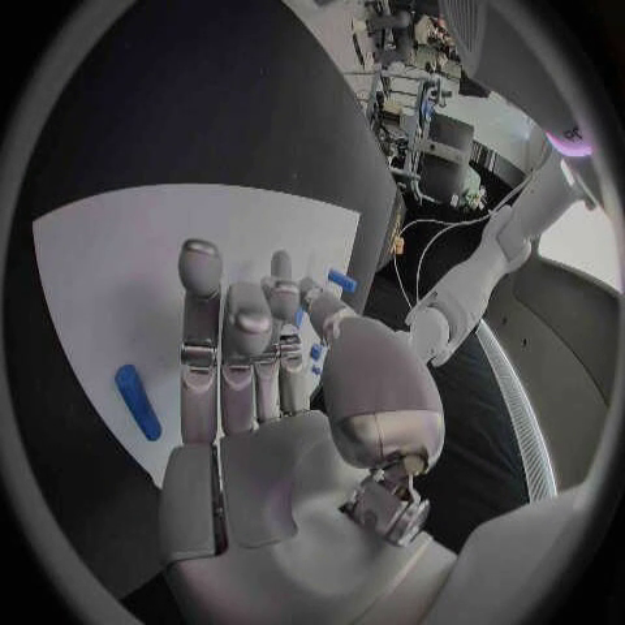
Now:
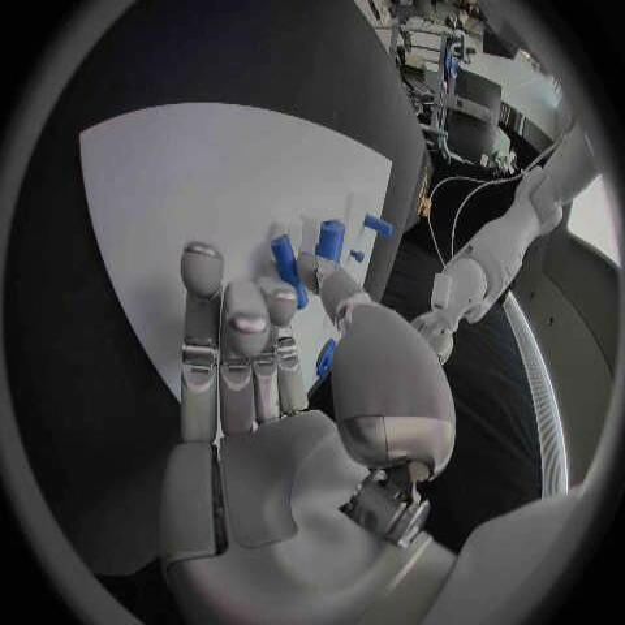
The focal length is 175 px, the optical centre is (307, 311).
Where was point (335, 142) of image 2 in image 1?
[296, 205]
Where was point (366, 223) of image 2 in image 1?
[330, 277]
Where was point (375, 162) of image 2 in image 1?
[341, 217]
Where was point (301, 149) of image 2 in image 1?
[258, 217]
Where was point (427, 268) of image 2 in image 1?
[400, 305]
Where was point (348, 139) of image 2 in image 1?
[310, 200]
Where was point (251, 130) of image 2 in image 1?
[205, 205]
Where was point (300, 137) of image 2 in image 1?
[256, 205]
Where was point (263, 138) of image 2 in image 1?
[217, 212]
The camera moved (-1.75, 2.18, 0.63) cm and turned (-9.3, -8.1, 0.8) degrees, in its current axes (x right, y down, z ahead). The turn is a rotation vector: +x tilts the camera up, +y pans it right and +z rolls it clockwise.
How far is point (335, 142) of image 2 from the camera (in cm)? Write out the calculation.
Same point in image 1: (296, 205)
Lens distortion: too large to triangulate
Depth ≈ 13.5 cm
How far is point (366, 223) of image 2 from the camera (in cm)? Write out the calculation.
Same point in image 1: (330, 277)
Lens distortion: too large to triangulate
Depth ≈ 23.6 cm
